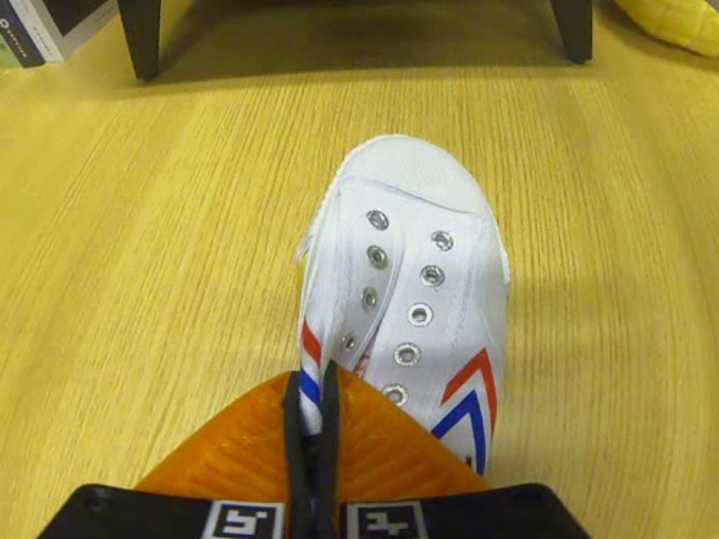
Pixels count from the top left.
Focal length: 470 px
A string stretched from the point at (216, 440) to the wooden table at (64, 245) would measure 21.8cm.
The camera sees the wooden table at (64, 245) at a depth of 25.6cm.
The picture puts the point at (216, 440) at a depth of 11.0cm.
